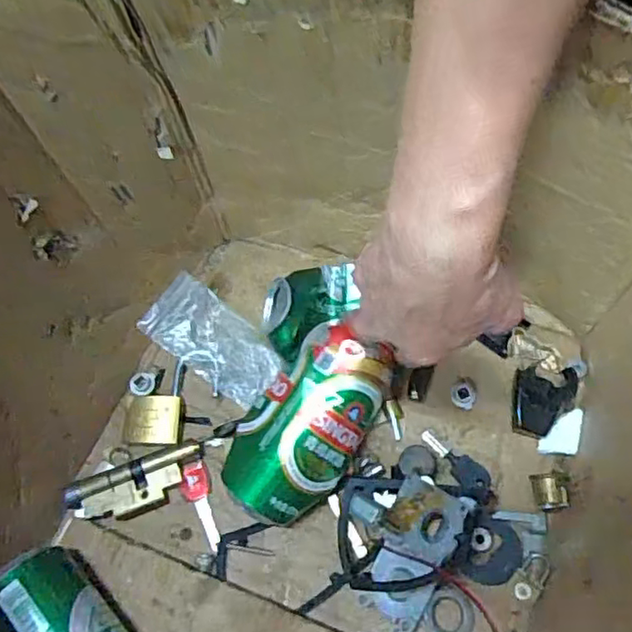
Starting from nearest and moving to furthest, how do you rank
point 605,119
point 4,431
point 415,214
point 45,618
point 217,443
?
1. point 415,214
2. point 605,119
3. point 45,618
4. point 4,431
5. point 217,443

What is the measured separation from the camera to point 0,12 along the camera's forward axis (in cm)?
33.0

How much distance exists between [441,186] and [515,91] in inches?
1.90

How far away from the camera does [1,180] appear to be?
15.30 inches

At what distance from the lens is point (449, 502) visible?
44.8 centimetres

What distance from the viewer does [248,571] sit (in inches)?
19.50

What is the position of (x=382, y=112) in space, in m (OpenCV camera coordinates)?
(0.044, -0.136, 0.420)

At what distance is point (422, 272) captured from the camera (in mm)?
305

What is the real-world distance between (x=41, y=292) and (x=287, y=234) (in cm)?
23.1

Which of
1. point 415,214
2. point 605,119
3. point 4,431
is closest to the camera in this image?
point 415,214

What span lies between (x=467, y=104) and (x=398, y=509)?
1.025ft

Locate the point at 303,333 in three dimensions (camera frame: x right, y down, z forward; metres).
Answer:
(-0.010, 0.015, 0.533)

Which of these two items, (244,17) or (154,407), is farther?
(154,407)

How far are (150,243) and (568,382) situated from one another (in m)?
0.367

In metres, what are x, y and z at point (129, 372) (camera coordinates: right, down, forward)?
(-0.169, 0.051, 0.571)

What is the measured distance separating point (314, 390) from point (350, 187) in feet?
0.559

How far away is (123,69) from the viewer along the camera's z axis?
39.6 cm

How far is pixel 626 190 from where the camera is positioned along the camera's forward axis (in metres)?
0.369

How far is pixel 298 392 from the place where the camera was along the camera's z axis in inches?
18.64

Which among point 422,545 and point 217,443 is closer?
point 422,545

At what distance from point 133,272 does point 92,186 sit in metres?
0.103

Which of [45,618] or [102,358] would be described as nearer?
[45,618]

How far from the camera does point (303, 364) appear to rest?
0.498m
